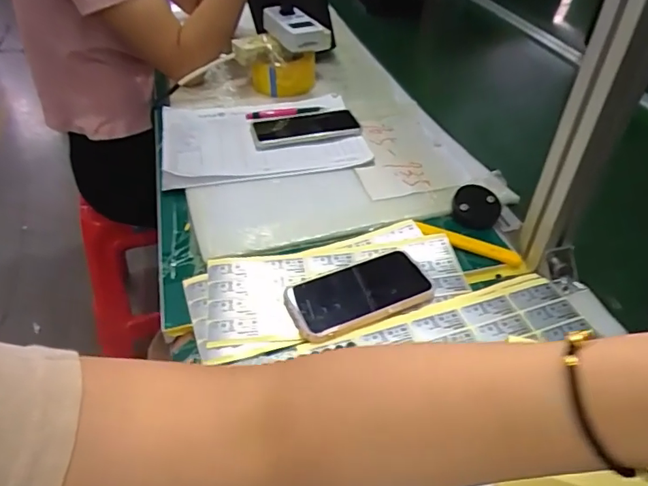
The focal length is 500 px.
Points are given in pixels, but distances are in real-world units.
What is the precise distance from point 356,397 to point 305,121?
631 mm

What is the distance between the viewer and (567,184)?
0.492 meters

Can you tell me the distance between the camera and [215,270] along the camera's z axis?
1.827 feet

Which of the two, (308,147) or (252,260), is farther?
(308,147)

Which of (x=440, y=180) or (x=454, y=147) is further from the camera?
(x=454, y=147)

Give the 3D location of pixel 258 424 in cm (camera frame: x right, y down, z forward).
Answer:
(-3.1, 8.7, 24.0)

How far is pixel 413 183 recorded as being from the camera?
68.0 cm

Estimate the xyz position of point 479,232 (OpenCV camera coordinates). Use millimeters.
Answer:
(189, -12, 613)

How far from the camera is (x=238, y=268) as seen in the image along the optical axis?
1.833ft

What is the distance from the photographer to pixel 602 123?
1.445 ft

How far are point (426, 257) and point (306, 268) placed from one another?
0.136 metres

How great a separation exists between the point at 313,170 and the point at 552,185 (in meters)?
0.310

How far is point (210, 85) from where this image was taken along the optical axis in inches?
36.22

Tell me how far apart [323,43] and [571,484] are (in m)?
0.755

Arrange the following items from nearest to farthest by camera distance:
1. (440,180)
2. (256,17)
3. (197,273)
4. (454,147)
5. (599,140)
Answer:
(599,140)
(197,273)
(440,180)
(454,147)
(256,17)

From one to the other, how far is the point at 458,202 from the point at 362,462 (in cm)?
45.7

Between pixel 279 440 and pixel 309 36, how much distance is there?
0.705m

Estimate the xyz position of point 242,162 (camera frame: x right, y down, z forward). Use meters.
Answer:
(-0.115, -0.114, 0.710)

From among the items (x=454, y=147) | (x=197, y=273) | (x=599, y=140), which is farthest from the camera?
(x=454, y=147)

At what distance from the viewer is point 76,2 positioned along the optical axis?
0.808 meters

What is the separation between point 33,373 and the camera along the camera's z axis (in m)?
0.214

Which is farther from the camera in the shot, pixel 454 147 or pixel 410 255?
pixel 454 147

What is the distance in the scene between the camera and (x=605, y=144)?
1.540 feet
